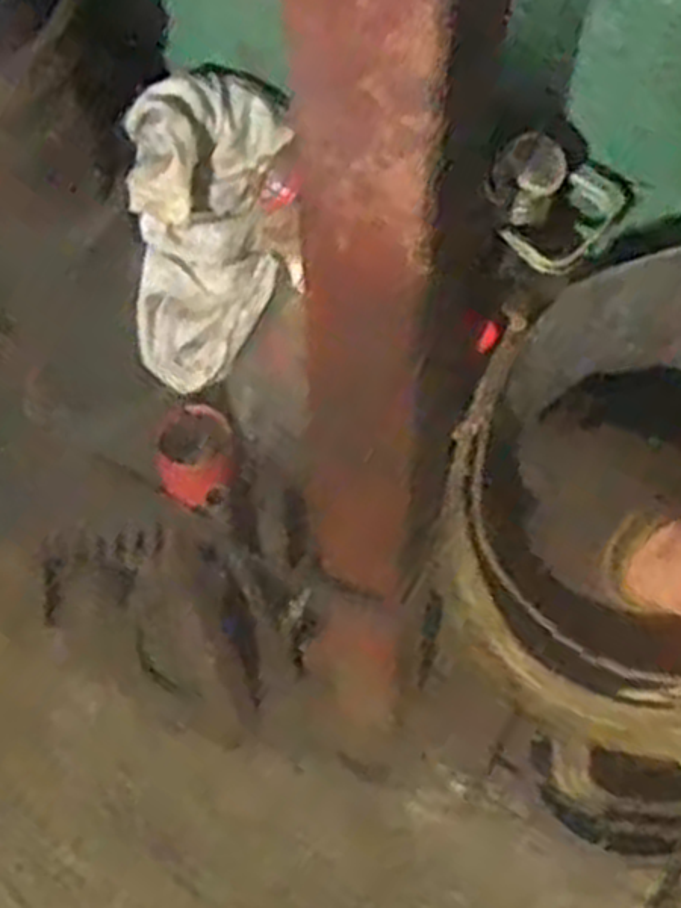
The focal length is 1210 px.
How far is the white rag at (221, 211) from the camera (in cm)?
90.6
